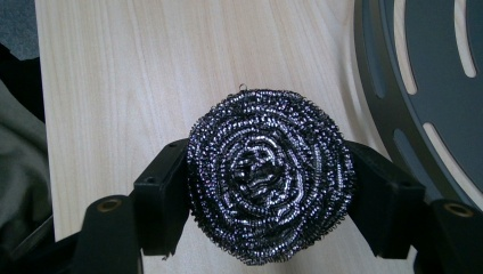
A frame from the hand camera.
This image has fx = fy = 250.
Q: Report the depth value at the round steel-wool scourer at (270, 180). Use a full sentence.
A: The round steel-wool scourer at (270, 180) sits 7.0 cm from the camera.
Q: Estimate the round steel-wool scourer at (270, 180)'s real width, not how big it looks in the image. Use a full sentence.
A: The physical width of the round steel-wool scourer at (270, 180) comes out to 5.1 cm.
